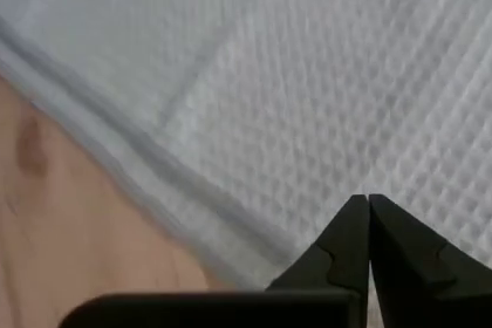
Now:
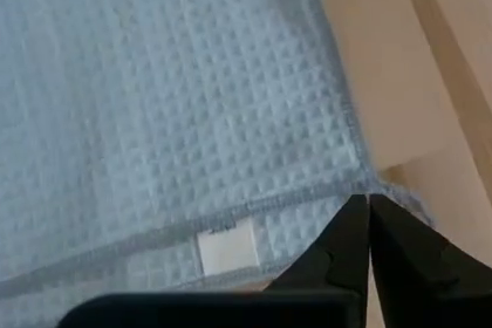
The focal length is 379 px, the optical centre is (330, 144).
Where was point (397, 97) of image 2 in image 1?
out of view
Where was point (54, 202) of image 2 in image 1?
[319, 61]
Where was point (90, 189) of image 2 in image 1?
[354, 43]
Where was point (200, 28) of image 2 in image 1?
out of view
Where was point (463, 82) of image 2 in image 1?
out of view
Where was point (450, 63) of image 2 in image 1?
out of view
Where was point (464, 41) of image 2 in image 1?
out of view
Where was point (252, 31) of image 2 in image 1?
out of view
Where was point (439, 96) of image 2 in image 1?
out of view
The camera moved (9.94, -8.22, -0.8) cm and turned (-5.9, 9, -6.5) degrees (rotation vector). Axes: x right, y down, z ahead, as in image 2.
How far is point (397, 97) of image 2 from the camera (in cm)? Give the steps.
In image 1: out of view, so can't triangulate
Depth by eye ≈ 17.2 cm
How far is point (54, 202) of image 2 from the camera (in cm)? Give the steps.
In image 1: (319, 61)
Lens distortion: small
Corrected for the turn = (319, 61) rotated by (5.9, -9, 6.5) degrees = (270, 13)
Shift in x = 270 - 54 = 216 px
Pixels from centre = 270 - 330 = -60 px
Depth = (focal length × move right - pixels from centre × move ahead) / shift = (379 × 9.94 - (-60) × (-0.8)) / 216 = (3767.26 - 48) / 216 = 3719.26 / 216 = 17.2 cm
